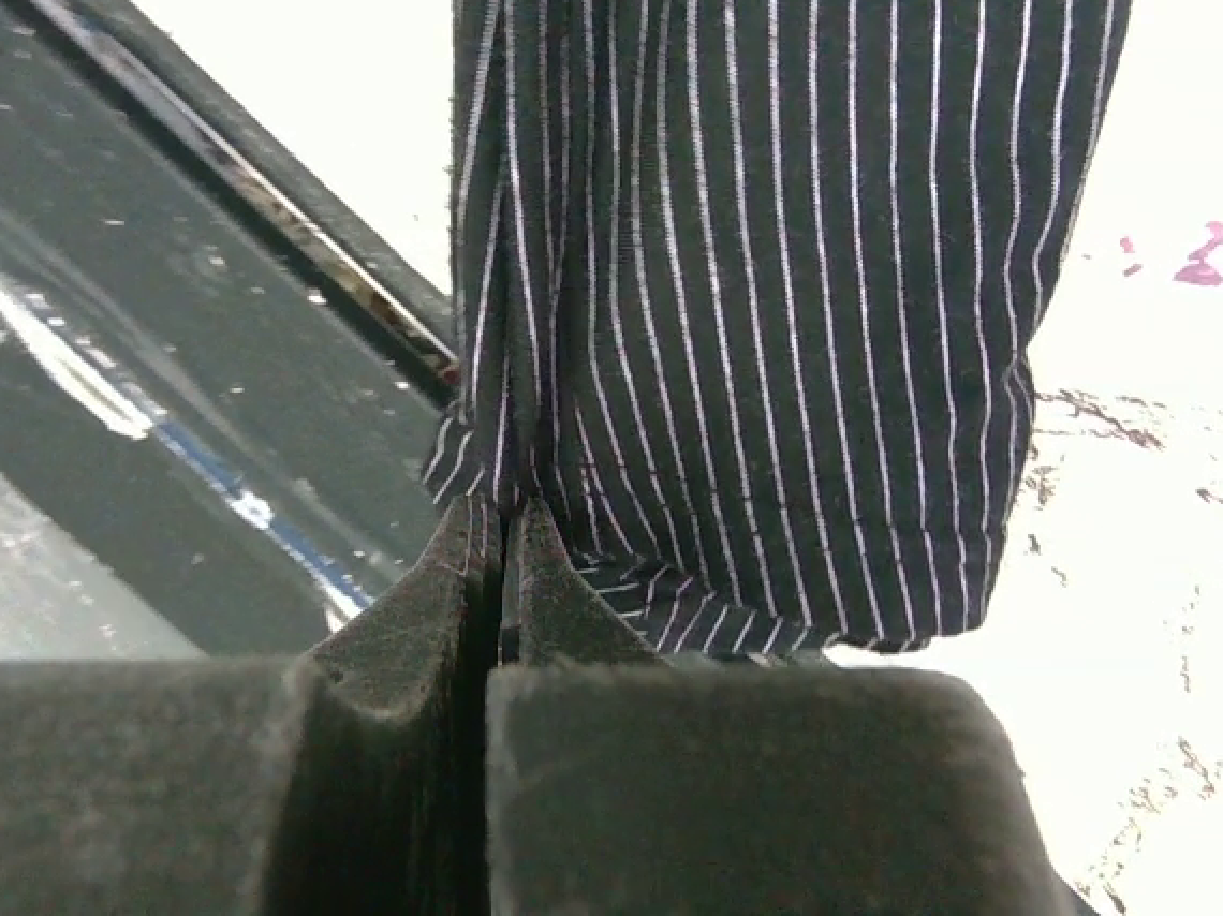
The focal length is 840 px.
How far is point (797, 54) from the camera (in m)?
0.114
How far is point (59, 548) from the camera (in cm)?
24.5
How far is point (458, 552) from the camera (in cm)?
11.1
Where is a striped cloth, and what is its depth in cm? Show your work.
Position in the image: (777, 127)
Edges: (452, 244), (1057, 277)
Apparent size = √((1057 - 452)² + (277 - 244)²) = 606 px
Actual size ≈ 9.2 cm
Distance = focal length · actual size / apparent size = 840 · 9.2 / 606 = 12.8 cm
